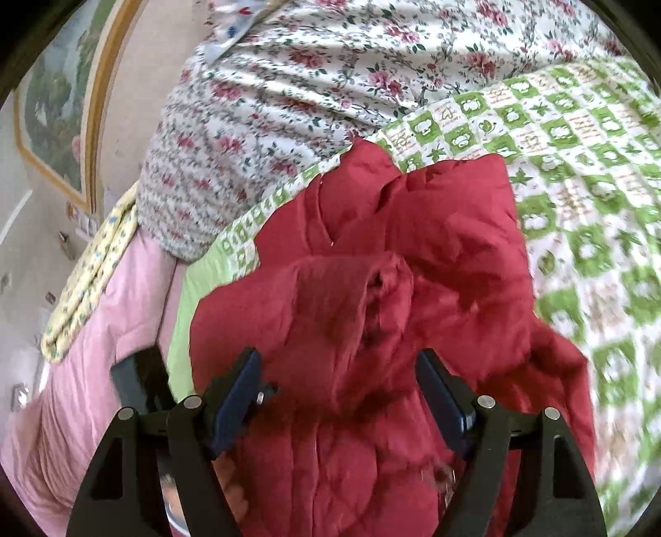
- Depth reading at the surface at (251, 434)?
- approx. 25.0 cm
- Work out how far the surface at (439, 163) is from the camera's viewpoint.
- approx. 24.8 cm
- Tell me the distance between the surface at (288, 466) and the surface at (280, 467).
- approx. 1.2 cm
